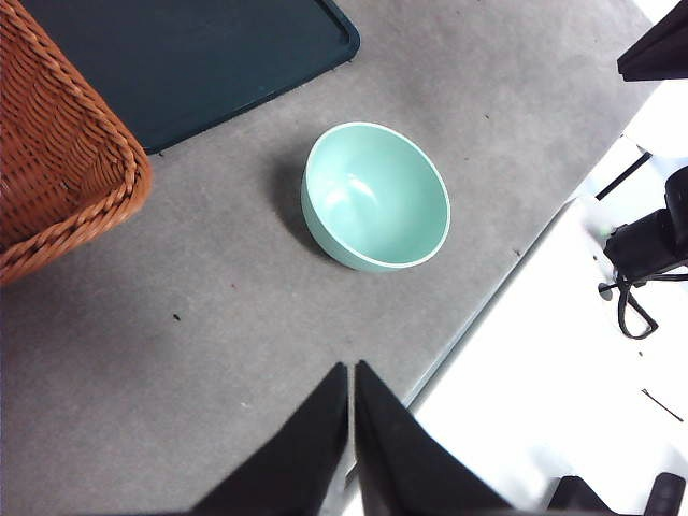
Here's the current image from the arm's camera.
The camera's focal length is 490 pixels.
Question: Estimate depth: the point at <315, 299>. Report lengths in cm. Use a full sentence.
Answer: Along the camera's viewing axis, the point at <315, 299> is 36.7 centimeters out.

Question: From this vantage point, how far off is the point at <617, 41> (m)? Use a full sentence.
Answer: The camera is separated from the point at <617, 41> by 0.733 meters.

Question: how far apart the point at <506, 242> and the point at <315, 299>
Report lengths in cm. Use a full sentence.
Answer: A straight line from the point at <506, 242> to the point at <315, 299> would be 21.3 centimeters long.

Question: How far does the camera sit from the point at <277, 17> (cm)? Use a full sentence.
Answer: In this image, the depth of the point at <277, 17> is roughly 45.2 centimeters.

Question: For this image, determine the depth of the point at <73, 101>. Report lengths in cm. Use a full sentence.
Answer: In camera coordinates, the point at <73, 101> has a depth of 28.3 centimeters.

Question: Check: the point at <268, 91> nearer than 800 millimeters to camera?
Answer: yes

